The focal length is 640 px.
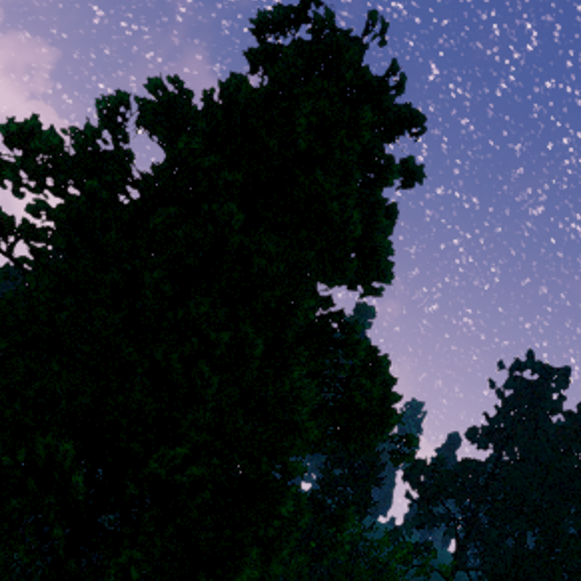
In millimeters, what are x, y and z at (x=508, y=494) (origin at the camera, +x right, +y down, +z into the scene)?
(26903, 24450, 74055)

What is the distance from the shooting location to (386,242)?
1657 cm

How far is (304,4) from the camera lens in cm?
1841

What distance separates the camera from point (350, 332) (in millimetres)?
15330

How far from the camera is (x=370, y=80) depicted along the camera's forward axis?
17610mm

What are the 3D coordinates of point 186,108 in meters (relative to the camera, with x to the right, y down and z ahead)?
(-2.15, -4.23, 15.34)

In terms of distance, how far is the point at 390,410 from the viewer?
20.3 m

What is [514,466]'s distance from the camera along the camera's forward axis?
7133 centimetres

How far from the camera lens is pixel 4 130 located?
449 inches

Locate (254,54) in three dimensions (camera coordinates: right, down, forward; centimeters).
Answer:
(-79, -697, 1909)

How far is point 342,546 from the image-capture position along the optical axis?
13470 mm

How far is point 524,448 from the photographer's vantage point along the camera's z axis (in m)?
72.6
